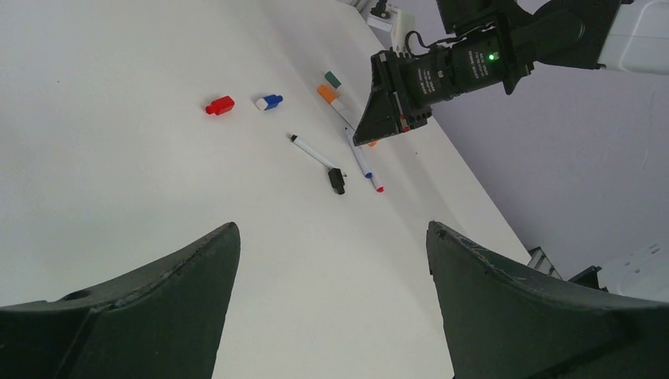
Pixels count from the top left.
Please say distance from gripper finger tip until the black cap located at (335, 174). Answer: Around 273 mm, I'd say.
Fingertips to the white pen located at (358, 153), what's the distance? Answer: Looks like 344 mm.
